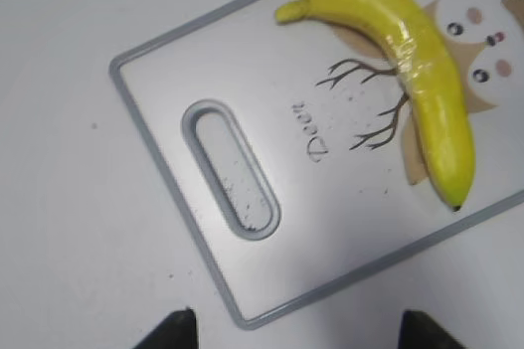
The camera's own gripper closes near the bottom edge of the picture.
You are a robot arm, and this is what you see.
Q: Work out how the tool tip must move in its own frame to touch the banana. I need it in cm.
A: 6.3 centimeters to the right / 8.1 centimeters up / 24.4 centimeters forward
